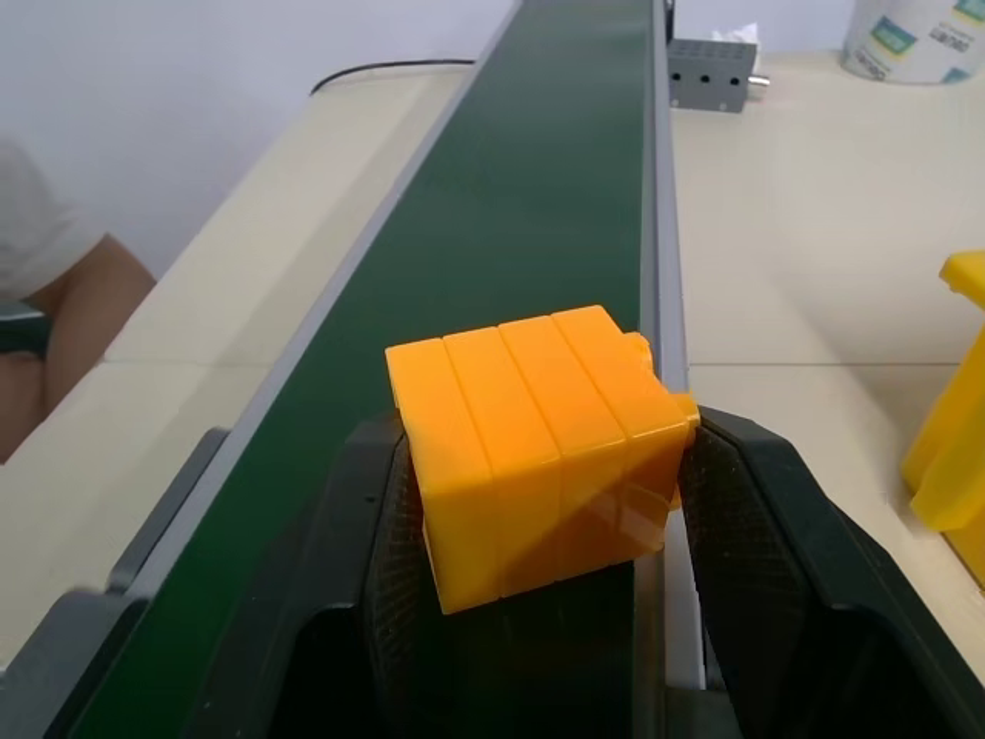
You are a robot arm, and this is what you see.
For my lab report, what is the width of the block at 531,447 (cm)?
roughly 4.2 centimeters

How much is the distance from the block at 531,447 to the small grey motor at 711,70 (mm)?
roughly 413 millimeters

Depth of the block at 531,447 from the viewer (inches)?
roughly 3.4 inches

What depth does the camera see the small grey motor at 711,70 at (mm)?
roughly 408 millimeters

